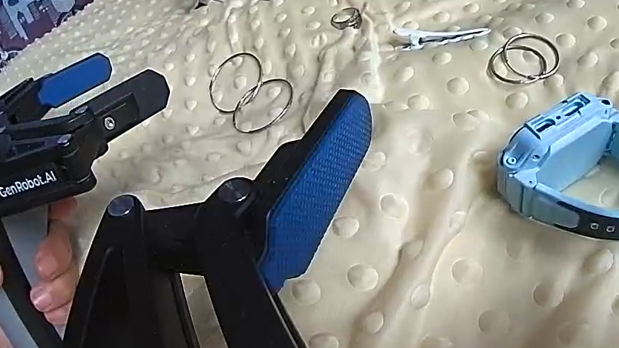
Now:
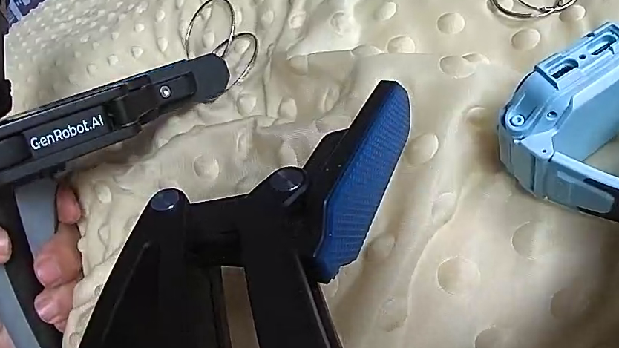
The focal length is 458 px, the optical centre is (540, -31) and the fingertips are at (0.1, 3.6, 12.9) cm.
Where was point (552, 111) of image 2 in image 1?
[536, 155]
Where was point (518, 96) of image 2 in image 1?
[512, 144]
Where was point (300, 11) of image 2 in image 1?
[330, 69]
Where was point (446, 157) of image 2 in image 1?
[459, 186]
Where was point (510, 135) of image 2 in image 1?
[506, 171]
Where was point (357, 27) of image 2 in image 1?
[381, 85]
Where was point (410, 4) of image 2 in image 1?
[424, 69]
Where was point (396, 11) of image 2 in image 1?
[413, 74]
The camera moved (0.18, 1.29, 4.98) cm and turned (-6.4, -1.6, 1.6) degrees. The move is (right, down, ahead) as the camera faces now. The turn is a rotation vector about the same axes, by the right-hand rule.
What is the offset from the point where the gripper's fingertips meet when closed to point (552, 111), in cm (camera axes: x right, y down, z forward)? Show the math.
Same point in image 1: (536, 155)
Lens distortion: too large to triangulate
Estimated depth ≈ 11.1 cm
Right of the camera ≈ 0.3 cm
Down from the camera ≈ 3.6 cm
Offset = (right, down, depth) - fingertips = (0.3, 3.6, 11.1) - (0.1, 3.6, 12.9) = (0.2, 0.0, -1.8) cm
Between the fingers? yes
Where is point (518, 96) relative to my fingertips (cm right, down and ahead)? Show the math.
Same point in image 1: (512, 144)
Lens distortion: small
Corrected for the turn = (512, 144) rotated by (6.4, 1.6, -1.6) degrees = (530, 88)
Disparity in x = 530 - 518 = 12 px
Pixels from centre = 530 - 540 = -10 px
Depth = (focal length * move right - pixels from centre * move ahead) / disparity = (458 * 0.18 - (-10) * 4.98) / 12 = (82.44 - (-49.8)) / 12 = 132.24 / 12 = 11.0 cm
Right of the camera = (x - centre x) * depth / focal length = (518 - 540) * 11.0 / 458 = -0.5 cm
Down from the camera = (y - centre y) * depth / focal length = (96 - (-31)) * 11.0 / 458 = 3.1 cm
Offset = (right, down, depth) - fingertips = (-0.5, 3.1, 11.0) - (0.1, 3.6, 12.9) = (-0.6, -0.5, -1.9) cm
Between the fingers? yes
